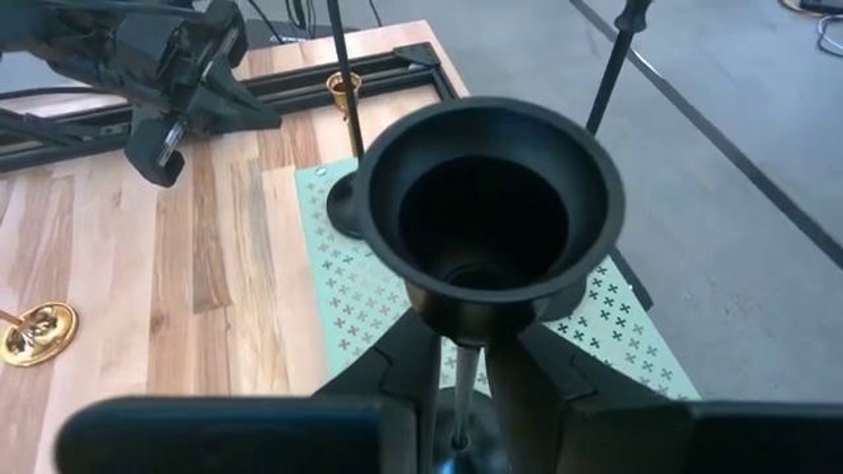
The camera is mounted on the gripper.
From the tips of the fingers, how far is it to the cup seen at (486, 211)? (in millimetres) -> ~30 millimetres
